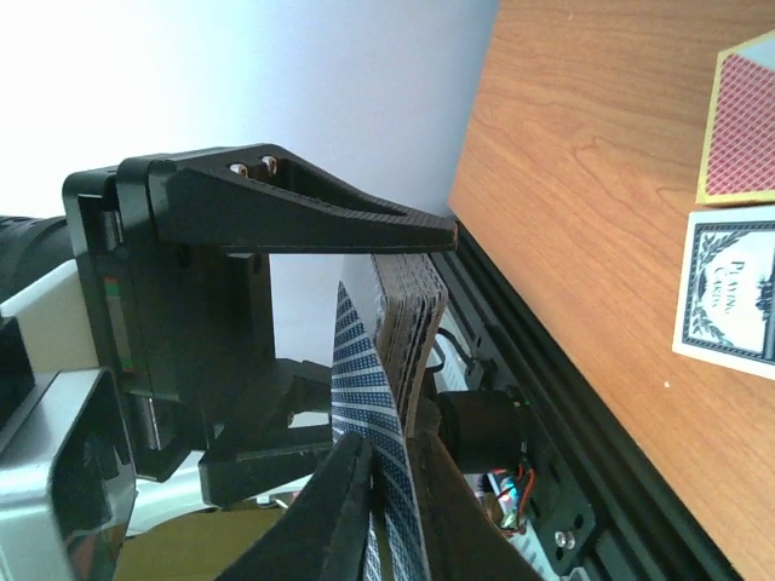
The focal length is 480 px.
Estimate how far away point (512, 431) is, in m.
0.350
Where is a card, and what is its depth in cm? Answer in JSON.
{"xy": [724, 327], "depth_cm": 19.1}
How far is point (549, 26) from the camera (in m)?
0.358
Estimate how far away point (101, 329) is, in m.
0.133
